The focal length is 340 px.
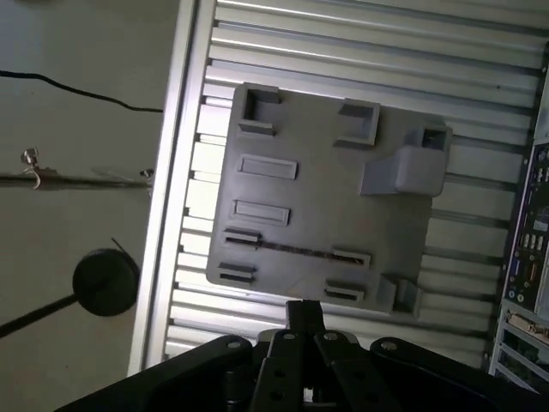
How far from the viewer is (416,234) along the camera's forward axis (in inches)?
13.64

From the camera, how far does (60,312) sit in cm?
116.9

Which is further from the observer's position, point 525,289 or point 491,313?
point 491,313

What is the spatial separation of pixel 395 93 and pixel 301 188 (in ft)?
0.449

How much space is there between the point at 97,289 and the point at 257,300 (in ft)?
3.238

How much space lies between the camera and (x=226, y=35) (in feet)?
1.143

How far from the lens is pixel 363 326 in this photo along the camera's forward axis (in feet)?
1.167

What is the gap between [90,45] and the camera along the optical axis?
111.4cm

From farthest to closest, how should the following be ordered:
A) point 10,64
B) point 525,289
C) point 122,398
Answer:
1. point 10,64
2. point 525,289
3. point 122,398

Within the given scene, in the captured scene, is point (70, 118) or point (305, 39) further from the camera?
point (70, 118)

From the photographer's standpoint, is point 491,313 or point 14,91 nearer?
point 491,313

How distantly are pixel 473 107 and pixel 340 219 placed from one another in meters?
0.177

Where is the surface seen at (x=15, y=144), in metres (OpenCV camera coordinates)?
(-0.881, -0.221, 1.139)

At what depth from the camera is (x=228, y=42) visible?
1.149 ft

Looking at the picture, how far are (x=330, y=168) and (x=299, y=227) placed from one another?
0.221 feet

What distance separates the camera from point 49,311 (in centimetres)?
88.2

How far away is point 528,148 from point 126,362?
130.6 centimetres

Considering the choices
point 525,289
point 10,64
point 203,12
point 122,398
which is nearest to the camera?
point 122,398

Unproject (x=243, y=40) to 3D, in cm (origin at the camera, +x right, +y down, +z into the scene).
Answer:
(-3.3, -17.4, 34.8)

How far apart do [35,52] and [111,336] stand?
99.8cm

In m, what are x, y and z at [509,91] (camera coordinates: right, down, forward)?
(0.239, -0.120, 0.341)

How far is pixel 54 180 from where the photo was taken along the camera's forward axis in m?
0.468

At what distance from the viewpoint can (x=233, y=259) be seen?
34.7 cm
